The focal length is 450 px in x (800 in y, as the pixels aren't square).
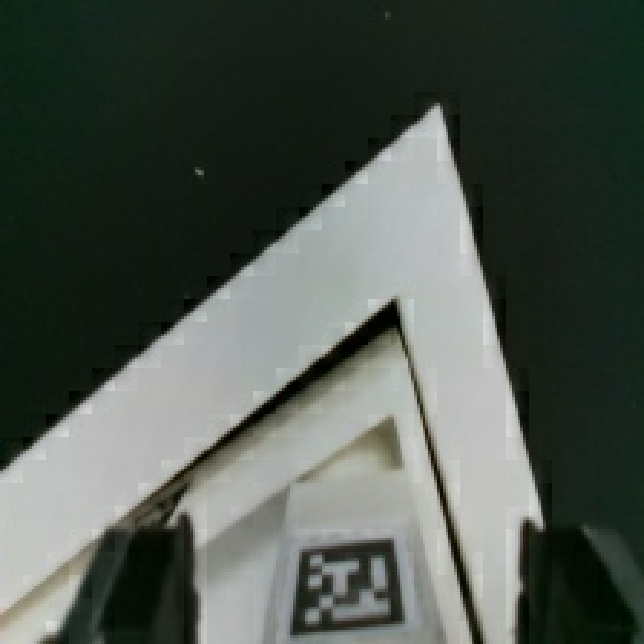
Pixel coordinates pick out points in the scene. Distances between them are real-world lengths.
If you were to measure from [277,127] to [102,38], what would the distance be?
57mm

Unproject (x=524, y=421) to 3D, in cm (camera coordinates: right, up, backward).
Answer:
(6.2, -1.9, -14.4)

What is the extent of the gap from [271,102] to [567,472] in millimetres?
114

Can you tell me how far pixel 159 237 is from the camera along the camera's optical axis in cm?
14.6

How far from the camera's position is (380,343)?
11.9 cm

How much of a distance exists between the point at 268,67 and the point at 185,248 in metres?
0.042

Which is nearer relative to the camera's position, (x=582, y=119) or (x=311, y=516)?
(x=311, y=516)

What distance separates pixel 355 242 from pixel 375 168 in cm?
1.1

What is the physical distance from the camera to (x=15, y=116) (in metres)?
0.145

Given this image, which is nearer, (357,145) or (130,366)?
(130,366)

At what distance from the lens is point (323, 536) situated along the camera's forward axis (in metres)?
0.097

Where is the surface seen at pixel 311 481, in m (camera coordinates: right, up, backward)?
(-0.004, -0.025, -0.121)

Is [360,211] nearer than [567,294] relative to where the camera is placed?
Yes

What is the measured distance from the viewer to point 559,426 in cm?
14.3

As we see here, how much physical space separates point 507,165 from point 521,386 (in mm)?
39

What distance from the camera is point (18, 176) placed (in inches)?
5.77

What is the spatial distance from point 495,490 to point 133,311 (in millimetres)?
113

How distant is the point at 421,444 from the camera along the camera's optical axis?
116 mm

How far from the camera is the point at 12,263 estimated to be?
149 millimetres

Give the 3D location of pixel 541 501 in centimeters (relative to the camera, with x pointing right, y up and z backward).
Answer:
(6.9, -3.3, -14.5)

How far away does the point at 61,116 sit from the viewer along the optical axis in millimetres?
145
